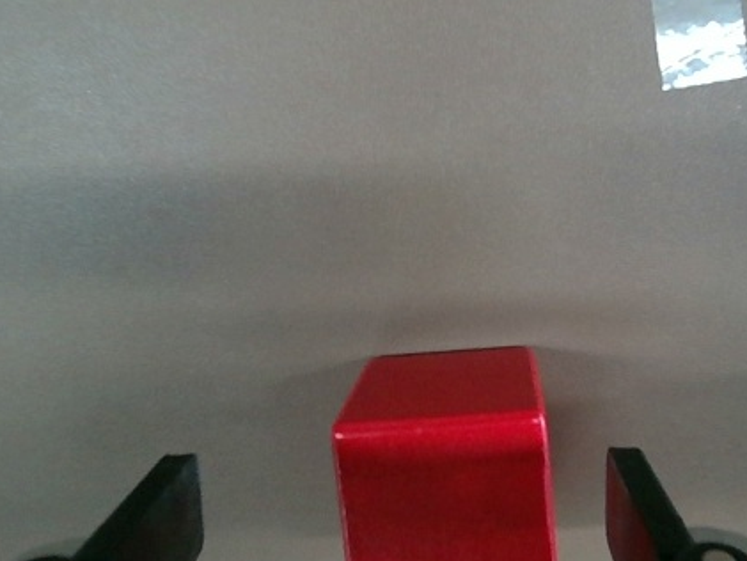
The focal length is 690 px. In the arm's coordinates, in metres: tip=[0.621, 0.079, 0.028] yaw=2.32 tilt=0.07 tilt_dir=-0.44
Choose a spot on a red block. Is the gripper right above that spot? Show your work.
Red block: at (439, 435)
Where the gripper would land: (407, 465)
Error right in the picture ~ 0.008 m
Error up in the picture ~ 0.010 m
Picture right, in the arm's axes = (cos(yaw), sin(yaw)) = (cos(2.32), sin(2.32)) = (-0.681, 0.732)
Picture up, in the arm's axes = (-sin(yaw), cos(yaw)) = (-0.732, -0.681)
Move = error right * picture right + error up * picture up = 0.008 * (-0.681, 0.732) + 0.010 * (-0.732, -0.681) = (-0.013, -0.001) m
Goal = tip + move = (0.621, 0.079) + (-0.013, -0.001) = (0.608, 0.078) m
Length of the move = sqrt((-0.013)**2 + (-0.001)**2) = 0.013 m
Lined up (within 0.02 m)? 0.013 < 0.02, so yes
